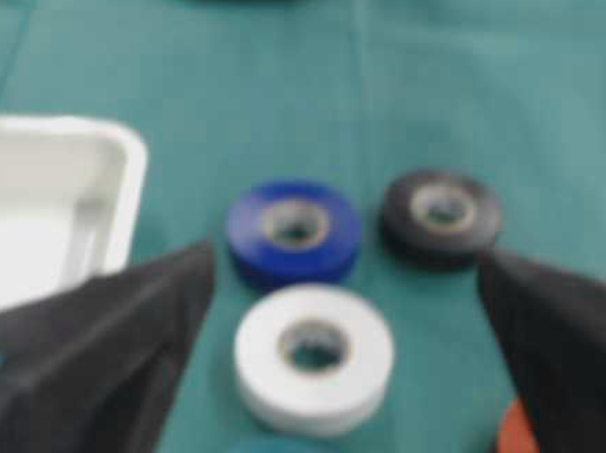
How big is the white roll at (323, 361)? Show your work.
Actual span ≈ 7.5 cm
Opposite edges: (235, 349), (390, 371)
Span in the image = √((390 − 235)² + (371 − 349)²) = 157 px
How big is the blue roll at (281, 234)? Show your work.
Actual span ≈ 7.3 cm
Opposite edges: (228, 240), (361, 226)
Span in the image = √((361 − 228)² + (240 − 226)²) = 134 px
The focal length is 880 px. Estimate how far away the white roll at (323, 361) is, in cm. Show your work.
Distance = focal length × actual span / span in the image = 880 × 7.5 / 157 = 42.0 cm
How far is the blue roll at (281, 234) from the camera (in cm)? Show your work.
Distance = focal length × actual span / span in the image = 880 × 7.3 / 134 = 47.9 cm
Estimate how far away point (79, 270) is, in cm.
47.4
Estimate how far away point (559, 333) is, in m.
0.125
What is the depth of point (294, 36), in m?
0.662
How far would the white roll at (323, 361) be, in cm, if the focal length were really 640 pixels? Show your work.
Distance = focal length × actual span / span in the image = 640 × 7.5 / 157 = 30.6 cm
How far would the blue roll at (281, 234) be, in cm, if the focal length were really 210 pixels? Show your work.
Distance = focal length × actual span / span in the image = 210 × 7.3 / 134 = 11.4 cm
